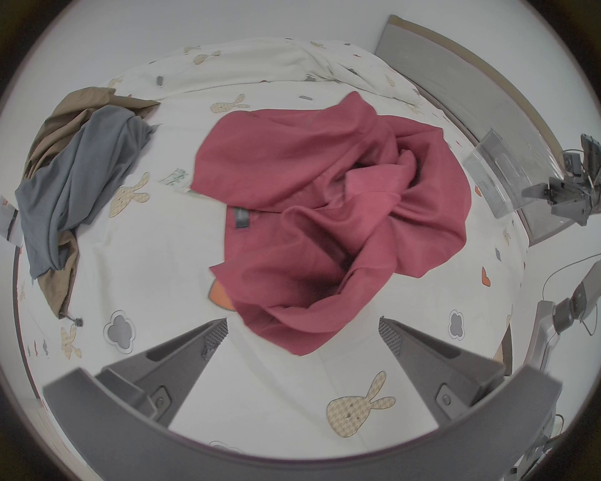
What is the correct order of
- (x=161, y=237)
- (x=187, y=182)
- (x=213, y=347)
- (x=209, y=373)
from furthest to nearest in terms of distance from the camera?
(x=187, y=182), (x=161, y=237), (x=209, y=373), (x=213, y=347)

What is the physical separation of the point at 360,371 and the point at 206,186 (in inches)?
9.50

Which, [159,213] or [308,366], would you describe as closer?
[308,366]

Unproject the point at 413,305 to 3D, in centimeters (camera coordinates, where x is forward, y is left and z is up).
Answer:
(16.8, -14.0, -7.9)

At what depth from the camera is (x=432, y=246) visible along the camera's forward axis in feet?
0.426

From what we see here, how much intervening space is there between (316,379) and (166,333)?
0.517 ft

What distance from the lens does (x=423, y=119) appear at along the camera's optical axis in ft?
1.286

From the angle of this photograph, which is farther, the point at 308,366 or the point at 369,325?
the point at 369,325

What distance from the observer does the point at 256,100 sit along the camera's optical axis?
0.901 ft

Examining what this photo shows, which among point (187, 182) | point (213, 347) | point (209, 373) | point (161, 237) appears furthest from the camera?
point (187, 182)

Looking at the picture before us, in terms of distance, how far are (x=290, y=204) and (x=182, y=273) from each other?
0.440ft

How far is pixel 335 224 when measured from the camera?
111 millimetres

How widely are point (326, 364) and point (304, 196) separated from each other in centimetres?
16.6

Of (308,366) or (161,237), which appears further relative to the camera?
(161,237)

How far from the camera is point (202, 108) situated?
0.250m

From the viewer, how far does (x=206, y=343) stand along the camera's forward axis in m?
0.068

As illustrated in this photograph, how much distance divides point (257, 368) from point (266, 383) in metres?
0.018

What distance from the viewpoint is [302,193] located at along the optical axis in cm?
14.7

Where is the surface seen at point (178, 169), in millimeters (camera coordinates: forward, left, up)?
(189, 176, 104)

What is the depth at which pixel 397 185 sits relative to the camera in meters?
0.117

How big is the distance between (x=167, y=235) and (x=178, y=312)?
3.46 inches

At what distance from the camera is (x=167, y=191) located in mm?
175

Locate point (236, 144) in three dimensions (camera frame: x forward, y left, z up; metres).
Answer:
(0.134, 0.061, 0.091)
